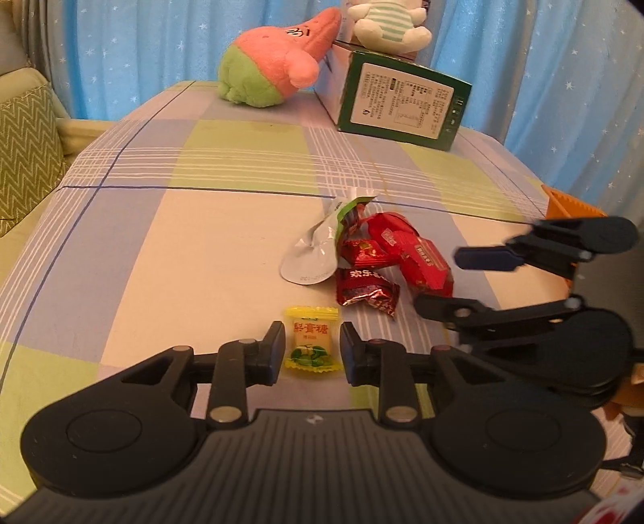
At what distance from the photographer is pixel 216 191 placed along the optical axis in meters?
0.265

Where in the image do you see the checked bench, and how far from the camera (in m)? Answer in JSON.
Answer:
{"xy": [160, 241], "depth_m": 0.211}

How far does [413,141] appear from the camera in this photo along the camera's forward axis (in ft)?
1.448

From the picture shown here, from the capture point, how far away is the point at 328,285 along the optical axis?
0.693 feet

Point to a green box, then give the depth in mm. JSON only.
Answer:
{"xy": [402, 105], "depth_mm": 397}

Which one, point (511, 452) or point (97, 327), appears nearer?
point (511, 452)

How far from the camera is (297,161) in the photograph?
0.327 metres

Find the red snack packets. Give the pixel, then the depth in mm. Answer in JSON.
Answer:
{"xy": [393, 260], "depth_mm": 202}

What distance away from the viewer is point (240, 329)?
0.175 metres

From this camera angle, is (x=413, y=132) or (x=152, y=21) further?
(x=152, y=21)

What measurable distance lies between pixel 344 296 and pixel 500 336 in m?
0.101

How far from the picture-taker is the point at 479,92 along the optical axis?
0.647 meters

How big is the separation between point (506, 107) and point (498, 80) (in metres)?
0.079

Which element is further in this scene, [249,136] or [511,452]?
[249,136]

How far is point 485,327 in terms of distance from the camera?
0.449 ft

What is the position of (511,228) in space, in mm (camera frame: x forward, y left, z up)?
(327, -255, 34)

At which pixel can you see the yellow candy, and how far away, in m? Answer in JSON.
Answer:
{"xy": [310, 343], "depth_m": 0.154}

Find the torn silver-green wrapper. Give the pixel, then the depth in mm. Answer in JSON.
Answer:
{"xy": [322, 246], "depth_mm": 200}

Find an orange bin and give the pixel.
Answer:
(571,210)

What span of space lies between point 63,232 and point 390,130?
17.35 inches

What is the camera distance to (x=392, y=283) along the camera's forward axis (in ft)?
0.675

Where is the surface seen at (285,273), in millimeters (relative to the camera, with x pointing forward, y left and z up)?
(211, 20, -13)

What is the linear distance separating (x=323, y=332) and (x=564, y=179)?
1053mm
